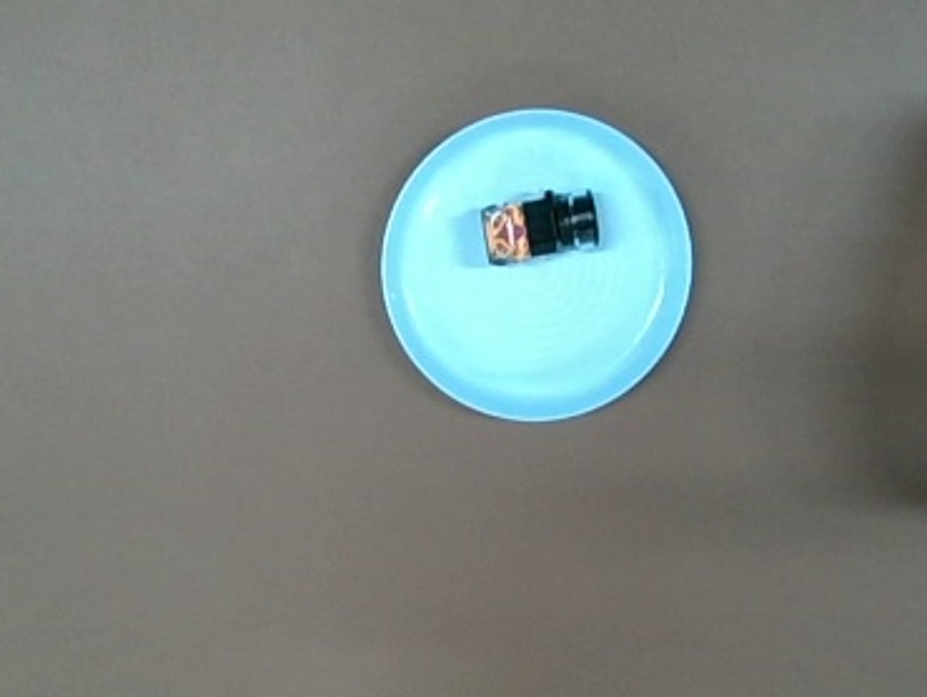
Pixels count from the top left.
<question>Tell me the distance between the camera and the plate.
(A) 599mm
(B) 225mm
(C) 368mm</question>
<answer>A</answer>
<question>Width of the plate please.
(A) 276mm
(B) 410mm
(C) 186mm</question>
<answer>C</answer>
